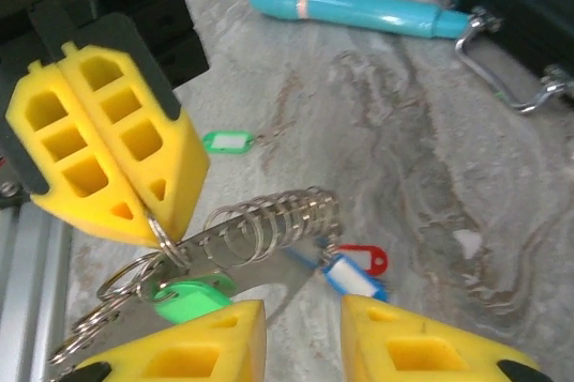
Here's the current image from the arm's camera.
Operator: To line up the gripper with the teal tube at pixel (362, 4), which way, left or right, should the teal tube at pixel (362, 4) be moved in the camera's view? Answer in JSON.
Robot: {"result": "left"}
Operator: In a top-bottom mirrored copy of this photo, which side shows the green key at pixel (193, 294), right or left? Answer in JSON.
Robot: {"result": "left"}
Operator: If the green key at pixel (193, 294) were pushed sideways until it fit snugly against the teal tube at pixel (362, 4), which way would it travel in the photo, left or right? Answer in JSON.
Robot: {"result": "right"}
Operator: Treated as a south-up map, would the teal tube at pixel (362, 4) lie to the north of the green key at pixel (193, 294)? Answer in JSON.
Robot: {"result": "no"}
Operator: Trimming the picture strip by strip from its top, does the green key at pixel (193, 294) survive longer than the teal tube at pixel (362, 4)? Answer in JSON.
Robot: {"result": "yes"}
